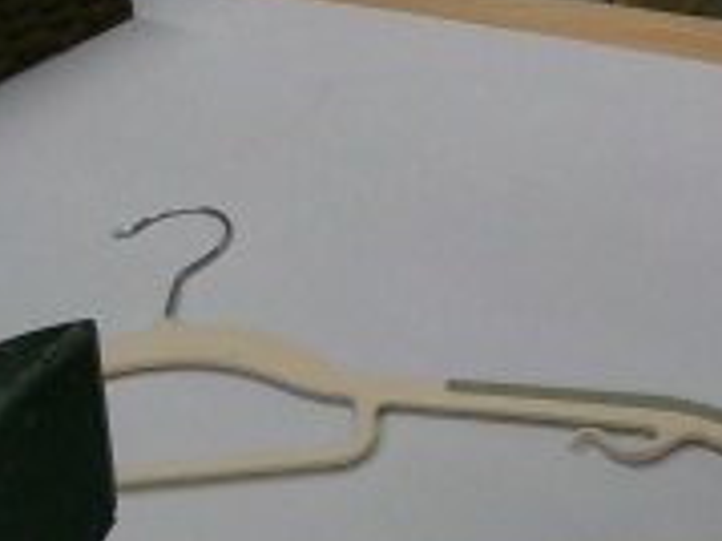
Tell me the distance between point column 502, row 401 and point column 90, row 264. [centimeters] Around 18.5 centimeters.
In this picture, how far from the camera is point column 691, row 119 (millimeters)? Around 384 millimeters.
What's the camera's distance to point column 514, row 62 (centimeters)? Around 45.3 centimeters.
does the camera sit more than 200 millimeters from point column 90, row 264 Yes.
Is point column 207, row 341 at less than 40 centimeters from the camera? Yes.
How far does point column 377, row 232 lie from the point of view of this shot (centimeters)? Around 35.2 centimeters.
